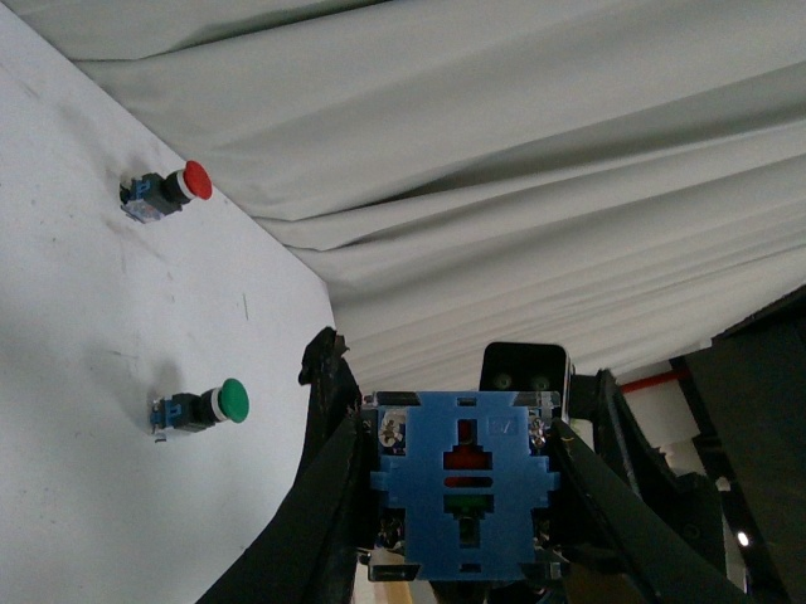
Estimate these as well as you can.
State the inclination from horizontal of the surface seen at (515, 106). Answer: roughly 86°
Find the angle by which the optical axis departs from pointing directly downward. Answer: roughly 81°
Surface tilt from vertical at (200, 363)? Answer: roughly 90°
